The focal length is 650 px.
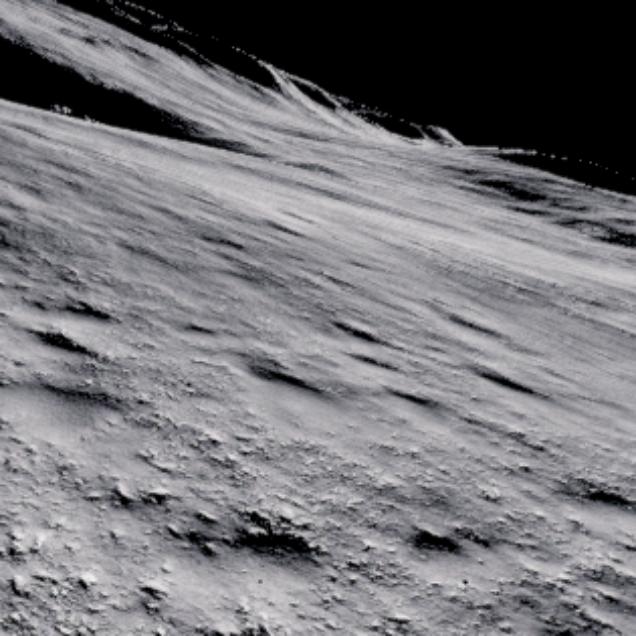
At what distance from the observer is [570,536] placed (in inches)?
220

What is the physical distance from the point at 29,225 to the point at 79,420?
5733mm

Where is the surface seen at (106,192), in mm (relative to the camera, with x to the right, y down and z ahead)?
(-4390, -2500, 13372)

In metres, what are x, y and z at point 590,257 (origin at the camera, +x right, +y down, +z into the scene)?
(30.12, -6.04, 79.58)

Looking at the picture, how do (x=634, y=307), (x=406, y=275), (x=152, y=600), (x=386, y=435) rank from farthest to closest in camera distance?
(x=634, y=307), (x=406, y=275), (x=386, y=435), (x=152, y=600)

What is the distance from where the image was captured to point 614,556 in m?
5.47

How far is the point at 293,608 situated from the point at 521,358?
889 centimetres

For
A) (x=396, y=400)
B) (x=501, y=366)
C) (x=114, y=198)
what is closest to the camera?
(x=396, y=400)

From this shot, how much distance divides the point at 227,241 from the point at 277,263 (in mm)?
1178

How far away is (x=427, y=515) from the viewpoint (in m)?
5.11

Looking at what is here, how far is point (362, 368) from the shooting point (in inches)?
328

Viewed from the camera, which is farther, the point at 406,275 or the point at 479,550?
the point at 406,275

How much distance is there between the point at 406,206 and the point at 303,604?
71145 millimetres

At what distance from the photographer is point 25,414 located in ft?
15.1

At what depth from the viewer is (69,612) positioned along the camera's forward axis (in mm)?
2937

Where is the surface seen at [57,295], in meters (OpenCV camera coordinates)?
(-3.02, -0.25, 7.29)

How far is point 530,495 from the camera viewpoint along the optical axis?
6.12 m

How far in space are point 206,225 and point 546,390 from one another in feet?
24.3

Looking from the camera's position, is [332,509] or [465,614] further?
[332,509]

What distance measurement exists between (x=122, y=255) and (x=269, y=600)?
7123mm

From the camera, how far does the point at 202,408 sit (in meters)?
5.69

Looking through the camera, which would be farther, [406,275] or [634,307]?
[634,307]

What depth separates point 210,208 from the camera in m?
15.6
